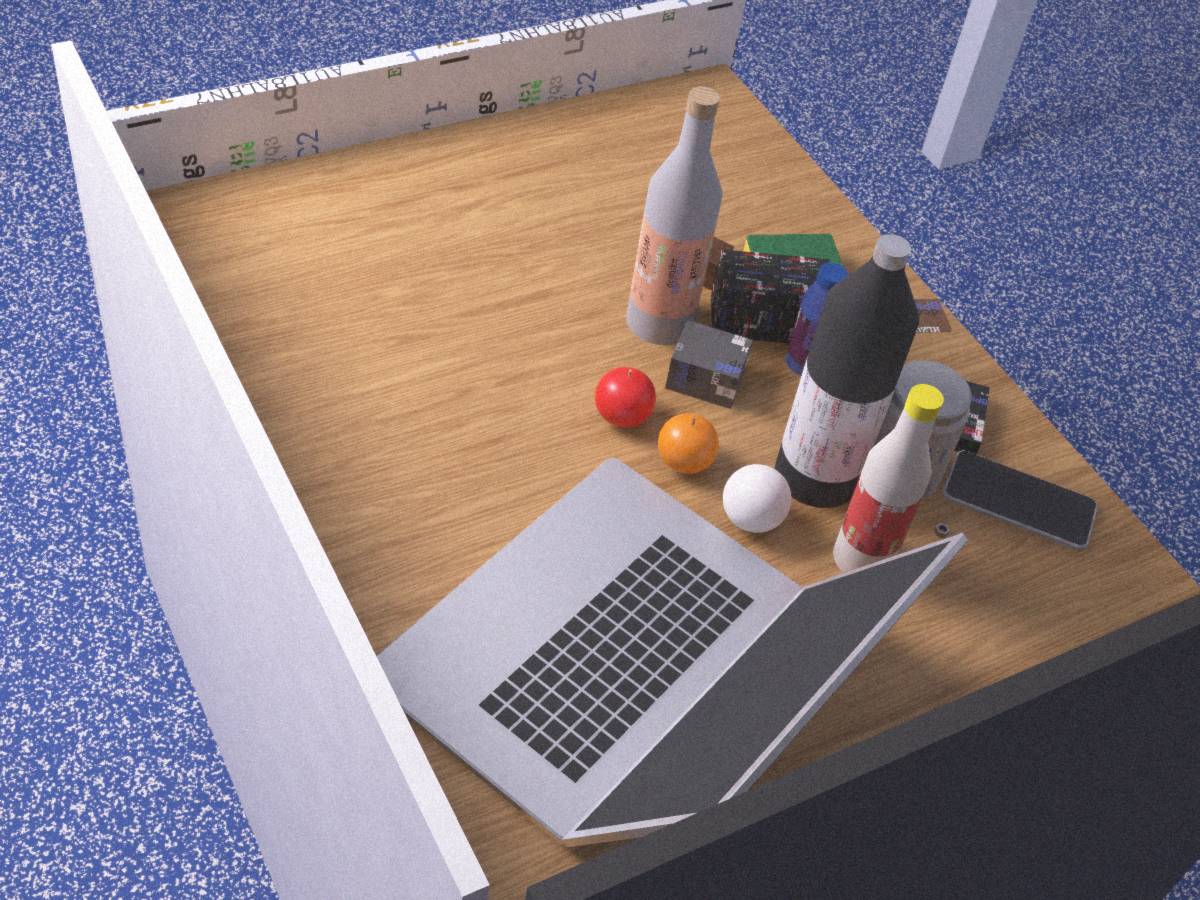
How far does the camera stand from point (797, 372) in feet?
5.47

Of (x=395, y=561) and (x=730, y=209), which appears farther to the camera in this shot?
(x=730, y=209)

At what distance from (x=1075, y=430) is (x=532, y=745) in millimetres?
1643

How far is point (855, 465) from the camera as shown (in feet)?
4.94

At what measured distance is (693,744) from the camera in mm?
1252

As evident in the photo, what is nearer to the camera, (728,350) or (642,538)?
(642,538)

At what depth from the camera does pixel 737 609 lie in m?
1.43

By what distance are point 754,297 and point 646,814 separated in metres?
0.66

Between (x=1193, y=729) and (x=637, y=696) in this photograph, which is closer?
(x=1193, y=729)

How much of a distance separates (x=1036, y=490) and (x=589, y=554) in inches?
18.94

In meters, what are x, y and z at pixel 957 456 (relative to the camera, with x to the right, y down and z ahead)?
(0.374, 0.007, 1.603)

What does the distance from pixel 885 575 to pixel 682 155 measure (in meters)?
0.47

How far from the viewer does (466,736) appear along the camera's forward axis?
4.309 feet

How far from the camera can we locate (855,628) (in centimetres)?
124.3

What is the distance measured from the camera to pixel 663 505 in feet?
4.95

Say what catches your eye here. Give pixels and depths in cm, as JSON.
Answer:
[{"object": "box", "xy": [708, 364], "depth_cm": 159.5}, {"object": "phone", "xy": [1020, 500], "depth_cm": 157.2}]

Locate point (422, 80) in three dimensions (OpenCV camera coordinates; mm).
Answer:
(-211, -439, 1822)

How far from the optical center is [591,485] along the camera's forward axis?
4.972ft
